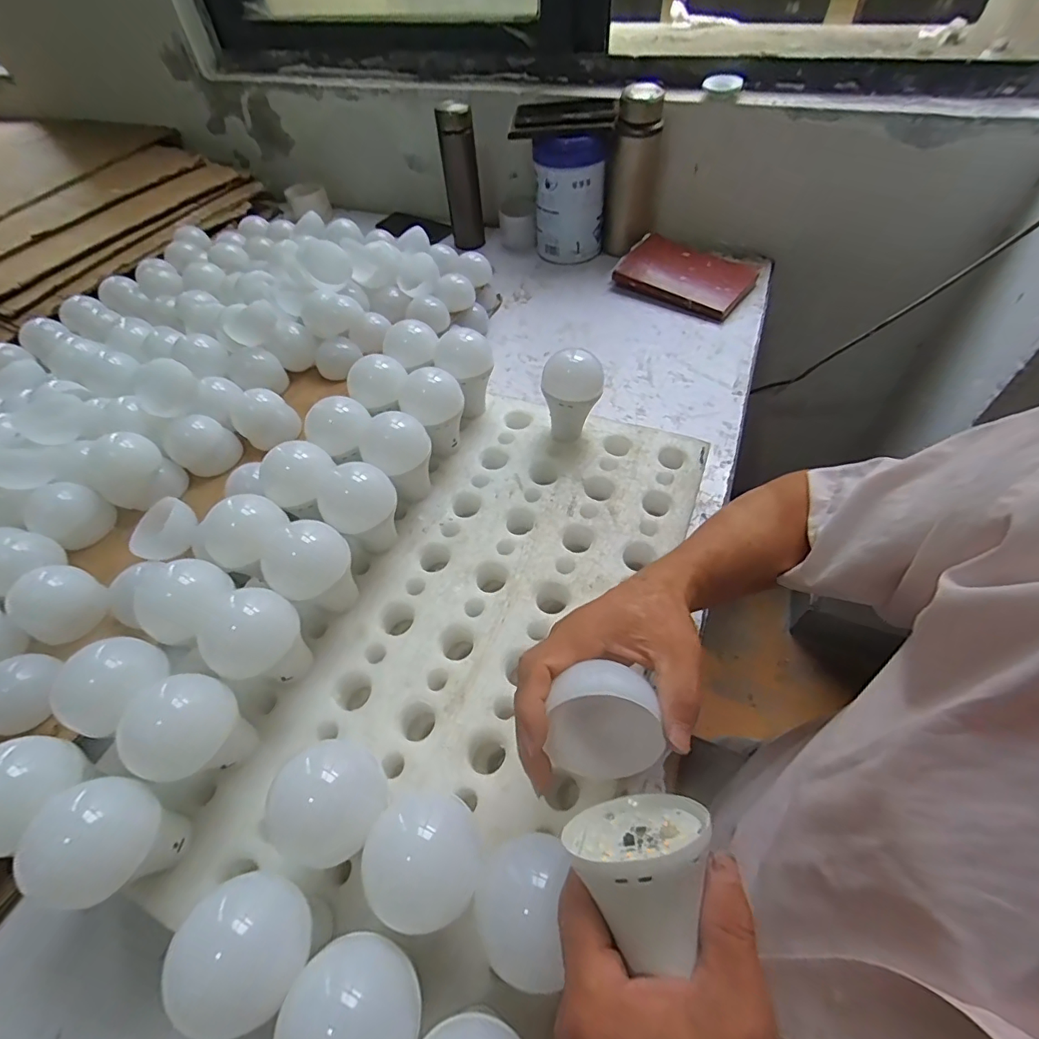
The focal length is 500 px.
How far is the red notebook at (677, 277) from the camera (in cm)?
85.8
